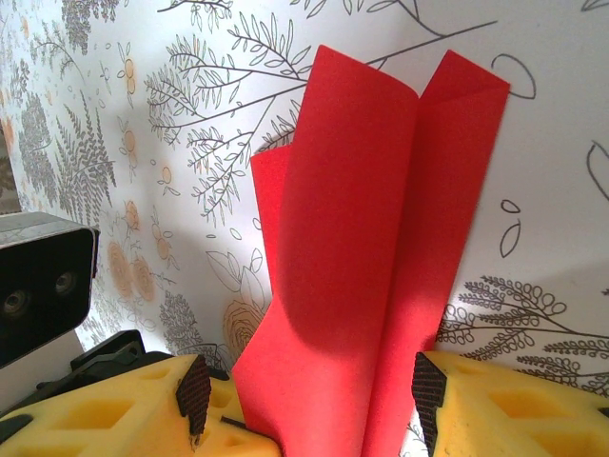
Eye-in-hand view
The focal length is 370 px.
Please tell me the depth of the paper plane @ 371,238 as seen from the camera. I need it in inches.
3.4
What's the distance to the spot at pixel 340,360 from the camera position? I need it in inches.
3.8
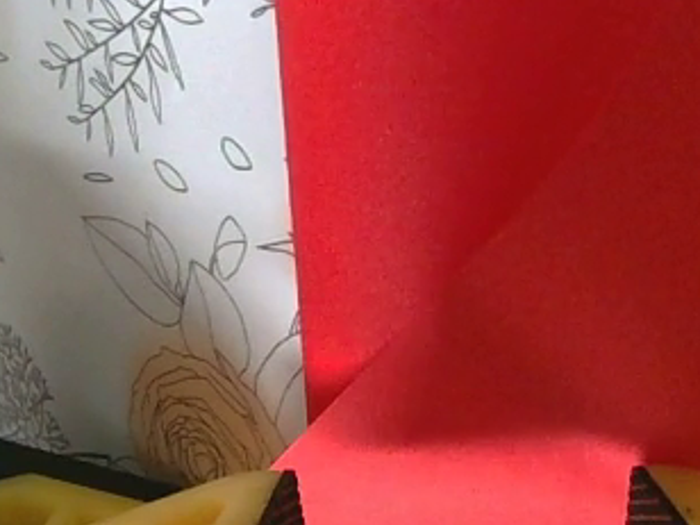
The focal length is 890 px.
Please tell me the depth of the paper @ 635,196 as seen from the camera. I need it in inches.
3.1
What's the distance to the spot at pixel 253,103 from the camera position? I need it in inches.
4.6
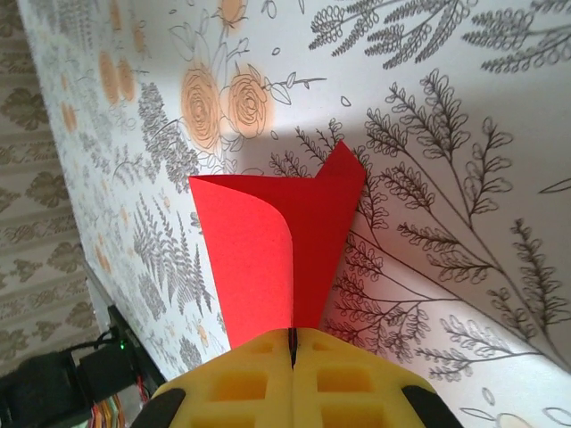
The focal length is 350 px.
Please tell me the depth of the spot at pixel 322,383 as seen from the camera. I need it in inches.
2.8
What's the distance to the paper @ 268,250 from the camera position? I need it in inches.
5.1
